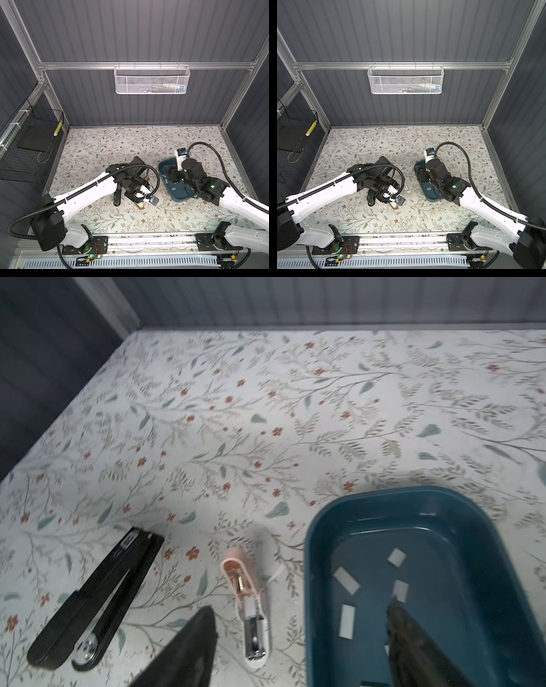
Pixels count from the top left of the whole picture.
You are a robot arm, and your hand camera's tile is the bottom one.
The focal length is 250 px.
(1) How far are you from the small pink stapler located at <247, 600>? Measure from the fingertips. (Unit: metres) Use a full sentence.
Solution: The gap between the jaw tips and the small pink stapler located at <247, 600> is about 0.196 m.
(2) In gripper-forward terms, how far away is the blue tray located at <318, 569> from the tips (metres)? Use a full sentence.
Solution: The blue tray located at <318, 569> lies ahead of the gripper tips, along the gripper axis, by 0.123 m.
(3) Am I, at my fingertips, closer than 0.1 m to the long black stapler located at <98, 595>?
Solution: no
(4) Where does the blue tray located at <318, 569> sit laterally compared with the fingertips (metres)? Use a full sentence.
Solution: For the fingers to line up with the blue tray located at <318, 569>, the hand should shift 0.018 m right.
